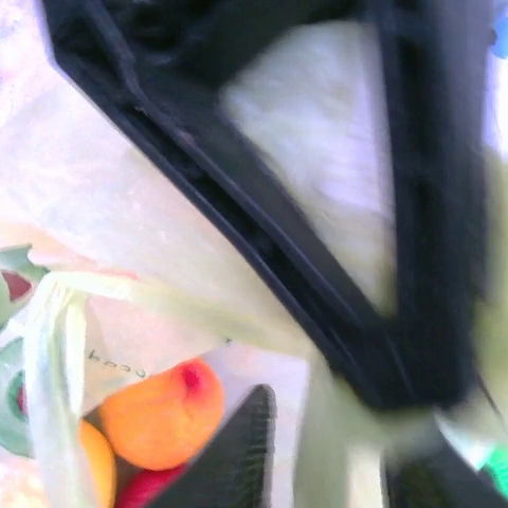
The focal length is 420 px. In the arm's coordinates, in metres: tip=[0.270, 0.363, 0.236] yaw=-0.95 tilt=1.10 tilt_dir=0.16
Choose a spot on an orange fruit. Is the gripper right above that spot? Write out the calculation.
Orange fruit: pixel (161, 418)
Spot straight below the gripper: (89, 438)
Error right in the image ≈ 0.027 m
Error up in the image ≈ 0.010 m
Image right, in the arm's axes = (cos(yaw), sin(yaw)) = (cos(-0.95), sin(-0.95)) = (0.582, -0.813)
Image up, in the arm's axes = (-sin(yaw), cos(yaw)) = (0.813, 0.582)
Move = error right · image right + error up · image up = 0.027 · (0.582, -0.813) + 0.010 · (0.813, 0.582) = (0.024, -0.016) m
New position = tip + move = (0.270, 0.363) + (0.024, -0.016) = (0.294, 0.347) m
Distance to move = √(0.024² + (-0.016)²) = 0.029 m
Lined up (within 0.02 m)? 0.029 ≥ 0.02, so no
